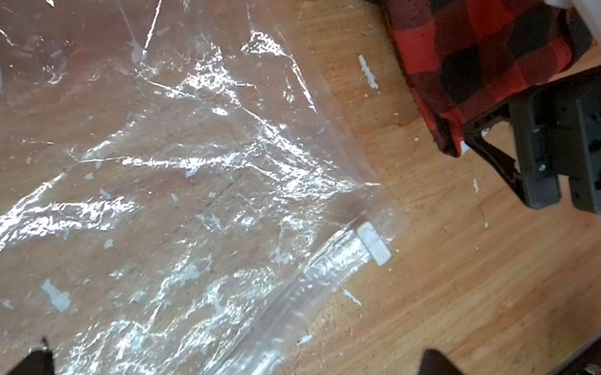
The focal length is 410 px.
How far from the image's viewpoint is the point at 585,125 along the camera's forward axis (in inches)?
9.45

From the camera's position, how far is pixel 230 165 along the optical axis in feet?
0.87

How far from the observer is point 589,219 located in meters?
0.47

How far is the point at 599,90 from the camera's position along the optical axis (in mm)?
239

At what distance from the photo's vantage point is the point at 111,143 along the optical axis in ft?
0.74

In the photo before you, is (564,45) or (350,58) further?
(564,45)

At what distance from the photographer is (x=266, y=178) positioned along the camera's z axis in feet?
0.92

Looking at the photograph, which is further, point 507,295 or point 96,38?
point 507,295

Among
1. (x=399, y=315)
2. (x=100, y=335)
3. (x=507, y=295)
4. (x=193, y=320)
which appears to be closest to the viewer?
(x=100, y=335)

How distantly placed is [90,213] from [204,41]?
0.12 meters

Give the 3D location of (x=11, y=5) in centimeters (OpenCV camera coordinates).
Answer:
(-15.8, -9.3, 19.1)

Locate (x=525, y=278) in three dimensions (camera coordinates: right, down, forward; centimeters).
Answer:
(19.9, 7.4, 42.5)

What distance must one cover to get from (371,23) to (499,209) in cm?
19.8

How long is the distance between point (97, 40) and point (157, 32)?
0.04 meters

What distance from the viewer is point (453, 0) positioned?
310 mm

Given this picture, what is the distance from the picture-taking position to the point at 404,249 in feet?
1.14

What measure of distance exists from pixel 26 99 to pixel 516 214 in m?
0.41

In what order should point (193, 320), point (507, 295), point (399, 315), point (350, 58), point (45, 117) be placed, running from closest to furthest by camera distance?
point (45, 117) → point (193, 320) → point (350, 58) → point (399, 315) → point (507, 295)

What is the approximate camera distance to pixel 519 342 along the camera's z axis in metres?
0.42

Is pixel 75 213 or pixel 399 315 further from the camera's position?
pixel 399 315

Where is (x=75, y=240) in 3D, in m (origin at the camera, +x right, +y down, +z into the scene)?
(-0.129, 0.029, 0.220)

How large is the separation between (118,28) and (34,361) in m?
0.20

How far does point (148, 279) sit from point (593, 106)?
0.853ft
